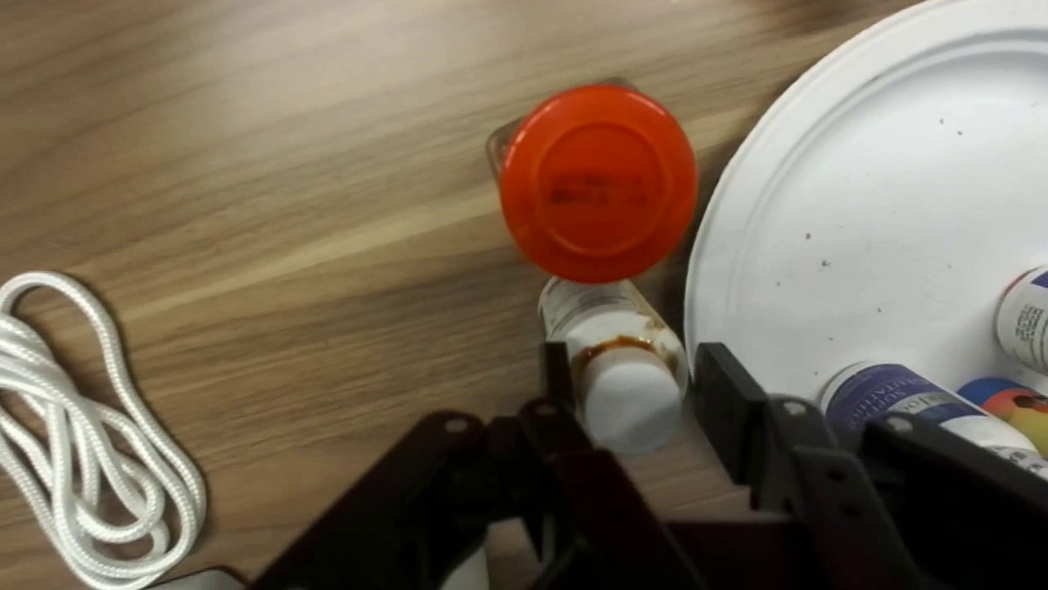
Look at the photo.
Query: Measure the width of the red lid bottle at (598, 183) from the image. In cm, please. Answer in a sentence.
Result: The physical width of the red lid bottle at (598, 183) comes out to 4.3 centimeters.
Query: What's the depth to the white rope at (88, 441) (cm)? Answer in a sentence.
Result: The camera sees the white rope at (88, 441) at a depth of 24.7 centimeters.
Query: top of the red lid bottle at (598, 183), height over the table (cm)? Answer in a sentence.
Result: The top of the red lid bottle at (598, 183) is 10.8 centimeters above the table.
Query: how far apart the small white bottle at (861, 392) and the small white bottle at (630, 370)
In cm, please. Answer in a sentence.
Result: The distance from the small white bottle at (861, 392) to the small white bottle at (630, 370) is 13.7 centimeters.
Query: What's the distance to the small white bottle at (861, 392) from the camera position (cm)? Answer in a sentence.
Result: In camera coordinates, the small white bottle at (861, 392) has a depth of 23.7 centimeters.
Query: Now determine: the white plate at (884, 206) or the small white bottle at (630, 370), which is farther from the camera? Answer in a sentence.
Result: Of the white plate at (884, 206) and the small white bottle at (630, 370), the more remote from the camera is the white plate.
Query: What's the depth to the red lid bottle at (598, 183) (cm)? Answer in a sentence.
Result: The distance from the camera to the red lid bottle at (598, 183) is 12.9 centimeters.
